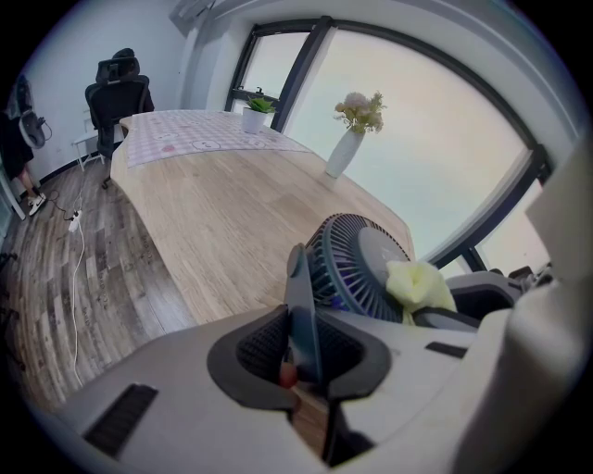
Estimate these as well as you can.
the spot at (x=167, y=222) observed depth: 0.14 metres
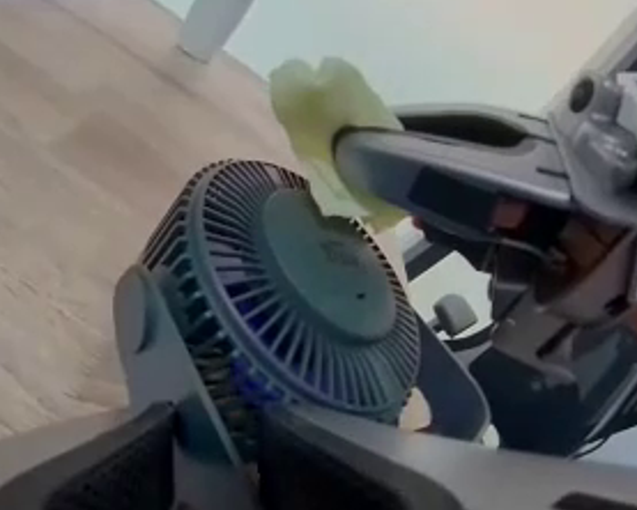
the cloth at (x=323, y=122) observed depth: 0.16 metres
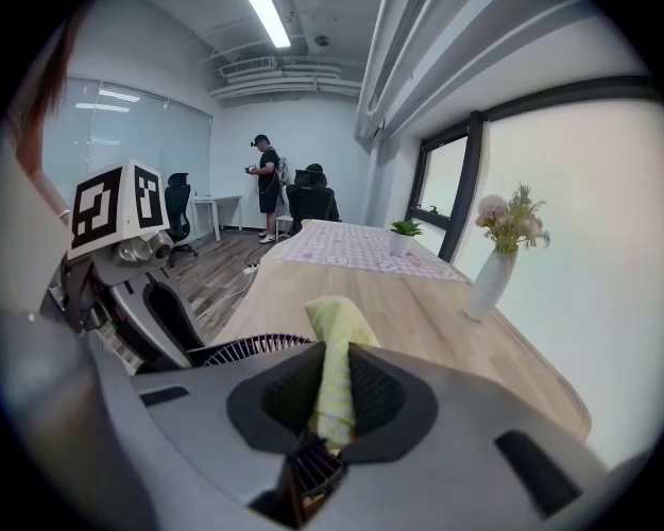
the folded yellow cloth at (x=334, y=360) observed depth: 0.10 metres
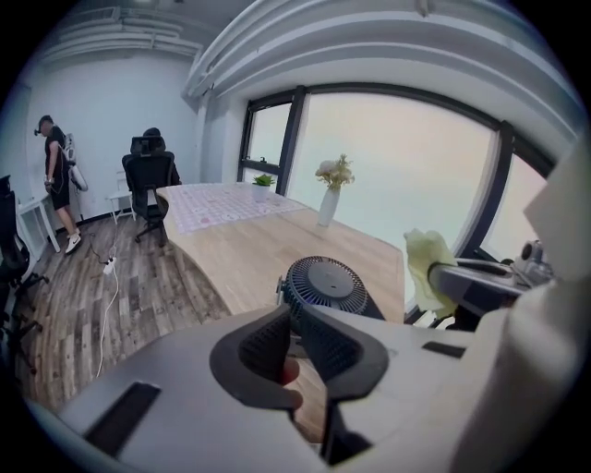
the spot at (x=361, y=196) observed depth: 1.03 metres
